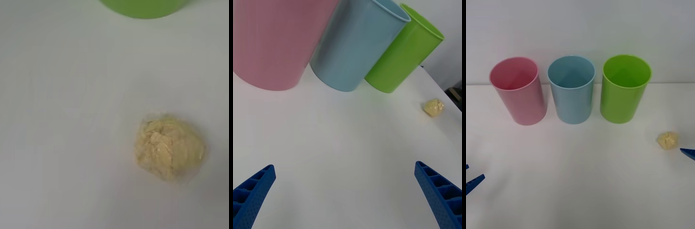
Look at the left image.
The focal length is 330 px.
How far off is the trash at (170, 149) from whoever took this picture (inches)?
11.7 in.
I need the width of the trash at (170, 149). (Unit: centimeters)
6.7 cm.
